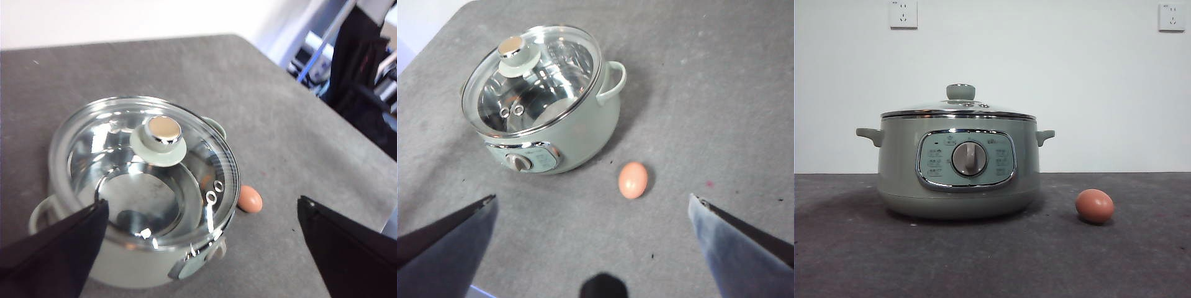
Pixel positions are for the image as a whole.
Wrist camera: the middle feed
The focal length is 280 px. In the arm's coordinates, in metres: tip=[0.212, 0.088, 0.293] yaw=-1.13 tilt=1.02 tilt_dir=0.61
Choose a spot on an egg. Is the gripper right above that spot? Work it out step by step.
Egg: pixel (632, 180)
Where the gripper would land: (657, 296)
Offset right in the picture ≈ -0.014 m
Offset up in the picture ≈ 0.144 m
Picture right, in the arm's axes = (cos(yaw), sin(yaw)) = (cos(-1.13), sin(-1.13)) = (0.427, -0.904)
Picture up, in the arm's axes = (-sin(yaw), cos(yaw)) = (0.904, 0.427)
Move = offset right * picture right + offset up * picture up = -0.014 * (0.427, -0.904) + 0.144 * (0.904, 0.427) = (0.124, 0.074) m
Target = tip + move = (0.212, 0.088) + (0.124, 0.074) = (0.336, 0.162) m
Length of the move = sqrt(0.124^2 + 0.074^2) = 0.144 m
Lined up (within 0.02 m)? 0.144 >= 0.02, so no
